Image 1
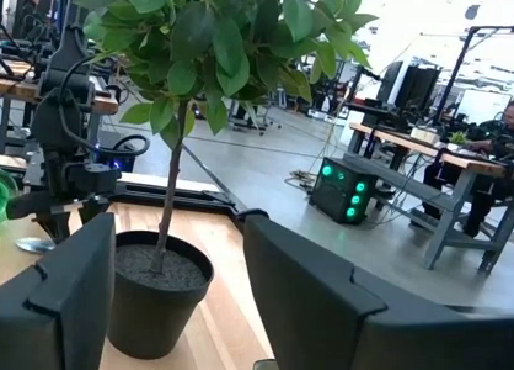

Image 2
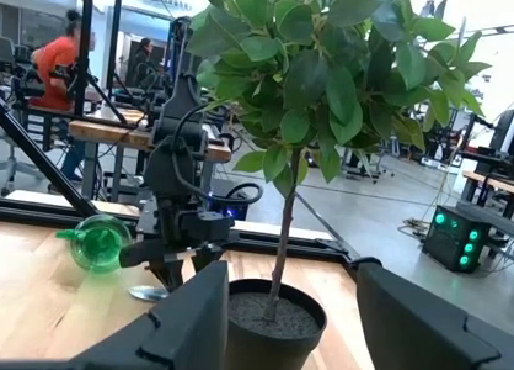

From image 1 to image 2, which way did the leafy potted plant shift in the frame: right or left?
Right.
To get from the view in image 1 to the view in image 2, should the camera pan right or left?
Left.
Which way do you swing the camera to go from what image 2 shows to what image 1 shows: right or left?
Right.
